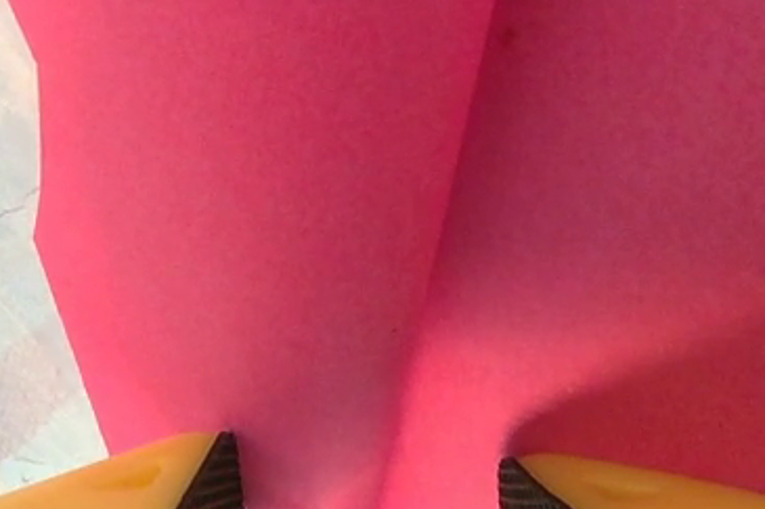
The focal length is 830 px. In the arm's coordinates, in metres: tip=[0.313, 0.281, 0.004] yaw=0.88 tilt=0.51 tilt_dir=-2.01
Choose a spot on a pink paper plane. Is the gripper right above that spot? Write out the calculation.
Pink paper plane: at (342, 34)
Going straight down, the gripper lands at: (386, 472)
Error right in the picture ≈ -0.005 m
Error up in the picture ≈ 0.052 m
Picture right, in the arm's axes = (cos(yaw), sin(yaw)) = (cos(0.88), sin(0.88)) = (0.637, 0.771)
Picture up, in the arm's axes = (-sin(yaw), cos(yaw)) = (-0.771, 0.637)
Move = error right · picture right + error up · picture up = -0.005 · (0.637, 0.771) + 0.052 · (-0.771, 0.637) = (-0.043, 0.029) m
New position = tip + move = (0.313, 0.281) + (-0.043, 0.029) = (0.270, 0.310) m
Length of the move = √((-0.043)² + 0.029²) = 0.052 m
Lined up (within 0.02 m)? 0.052 ≥ 0.02, so no
